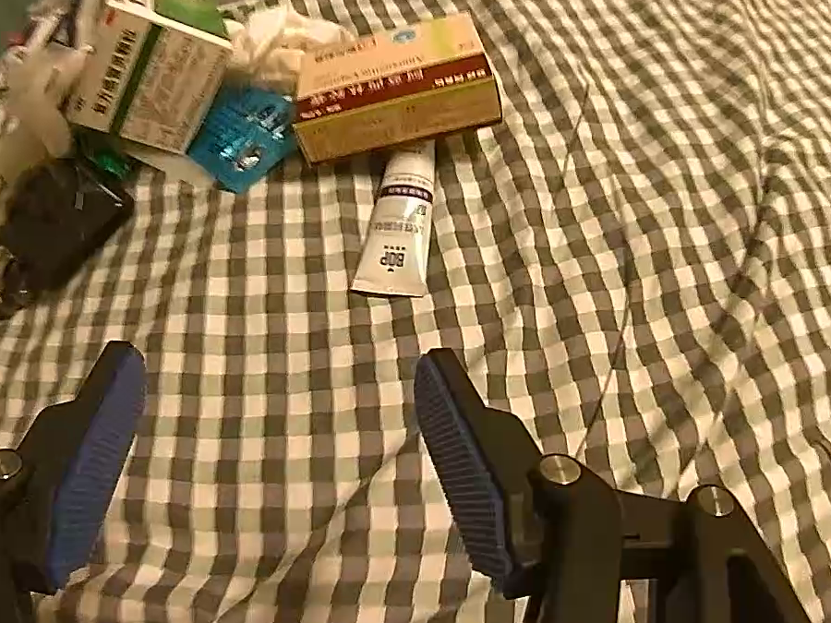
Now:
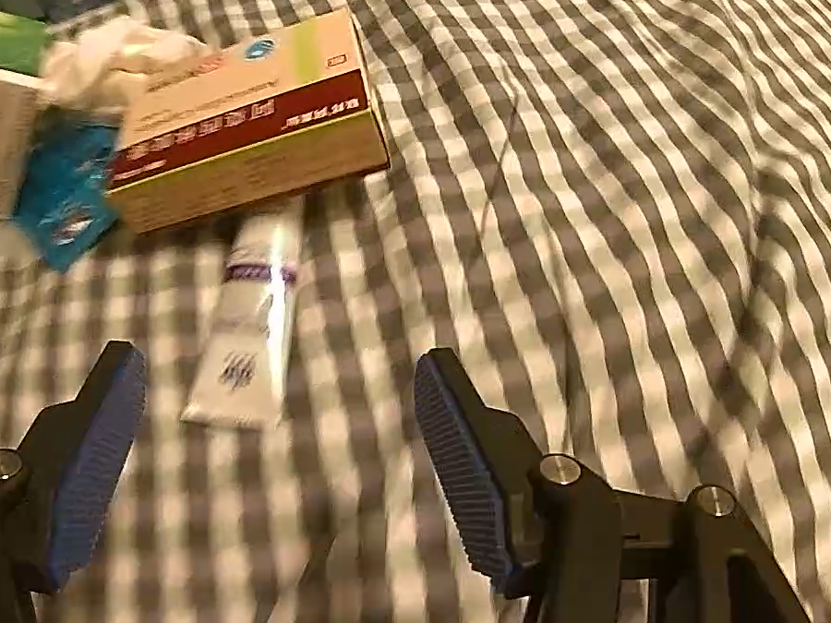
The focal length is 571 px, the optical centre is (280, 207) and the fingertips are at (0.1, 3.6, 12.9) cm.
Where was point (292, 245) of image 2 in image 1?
[428, 175]
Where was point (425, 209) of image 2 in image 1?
[523, 154]
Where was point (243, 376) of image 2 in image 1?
[397, 260]
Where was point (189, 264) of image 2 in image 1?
[349, 187]
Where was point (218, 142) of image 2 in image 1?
[381, 95]
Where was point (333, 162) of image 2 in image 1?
[462, 116]
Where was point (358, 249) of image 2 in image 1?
[475, 182]
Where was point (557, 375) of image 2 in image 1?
[618, 269]
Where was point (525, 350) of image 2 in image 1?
[597, 251]
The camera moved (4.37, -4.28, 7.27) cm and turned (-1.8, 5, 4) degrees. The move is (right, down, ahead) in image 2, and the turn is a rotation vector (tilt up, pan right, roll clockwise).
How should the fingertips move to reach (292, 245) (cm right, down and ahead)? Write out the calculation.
In image 1: (428, 175)
Lens distortion: small
With the camera's turn undone = (428, 175) rotated by (1.8, -5, -4) degrees = (373, 149)
Shift in y = 149 - 245 = -96 px
Pixels from centre = 149 - 207 = -58 px
Depth = (focal length * move down - pixels from centre * move ahead) / shift = (571 * (-4.28) - (-58) * 7.27) / (-96) = (-2443.88 - (-421.66)) / (-96) = -2022.22 / (-96) = 21.1 cm
Right of the camera = (x - centre x) * depth / focal length = (292 - 280) * 21.1 / 571 = 0.4 cm
Down from the camera = (y - centre y) * depth / focal length = (245 - 207) * 21.1 / 571 = 1.4 cm
Offset = (right, down, depth) - fingertips = (0.4, 1.4, 21.1) - (0.1, 3.6, 12.9) = (0.3, -2.2, 8.2) cm
Between the fingers? no
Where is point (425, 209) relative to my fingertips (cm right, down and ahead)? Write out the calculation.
In image 1: (523, 154)
Lens distortion: significant, but it mostly cancels in the depth
With the camera's turn undone = (523, 154) rotated by (1.8, -5, -4) degrees = (462, 123)
Shift in y = 123 - 209 = -86 px
Pixels from centre = 123 - 207 = -84 px
Depth = (focal length * move down - pixels from centre * move ahead) / shift = (571 * (-4.28) - (-84) * 7.27) / (-86) = (-2443.88 - (-610.68)) / (-86) = -1833.2 / (-86) = 21.3 cm
Right of the camera = (x - centre x) * depth / focal length = (425 - 280) * 21.3 / 571 = 5.4 cm
Down from the camera = (y - centre y) * depth / focal length = (209 - 207) * 21.3 / 571 = 0.1 cm
Offset = (right, down, depth) - fingertips = (5.4, 0.1, 21.3) - (0.1, 3.6, 12.9) = (5.3, -3.5, 8.4) cm
Between the fingers? no
